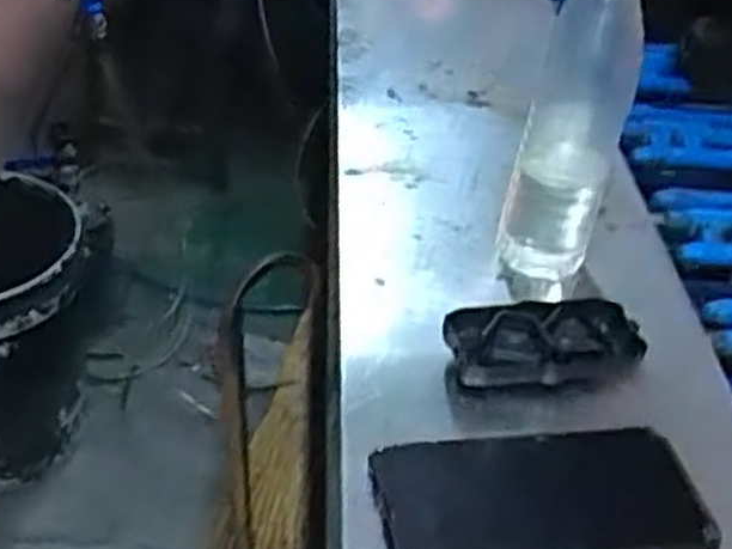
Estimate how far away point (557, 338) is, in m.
0.537
